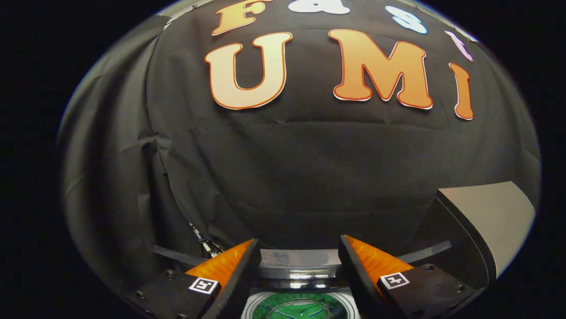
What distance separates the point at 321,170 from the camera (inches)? 21.9
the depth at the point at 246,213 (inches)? 27.4
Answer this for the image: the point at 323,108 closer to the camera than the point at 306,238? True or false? true
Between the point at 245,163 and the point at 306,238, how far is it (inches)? 18.6
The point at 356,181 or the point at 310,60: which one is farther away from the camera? point at 356,181
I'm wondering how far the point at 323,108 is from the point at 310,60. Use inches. 7.6
